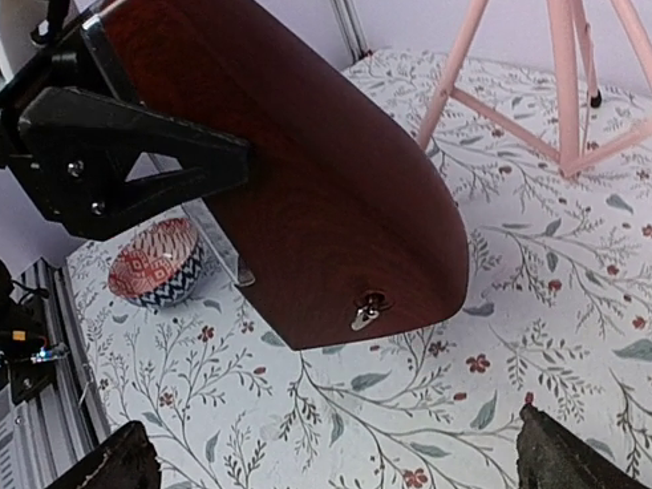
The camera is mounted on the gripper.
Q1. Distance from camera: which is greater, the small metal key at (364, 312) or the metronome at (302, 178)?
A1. small metal key

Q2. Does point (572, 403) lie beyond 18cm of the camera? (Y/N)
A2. Y

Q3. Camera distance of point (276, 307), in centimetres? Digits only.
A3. 21.6

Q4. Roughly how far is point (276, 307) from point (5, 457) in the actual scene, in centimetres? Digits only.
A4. 41.8

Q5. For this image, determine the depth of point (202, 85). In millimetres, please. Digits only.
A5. 138

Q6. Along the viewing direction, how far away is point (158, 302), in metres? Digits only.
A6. 0.432

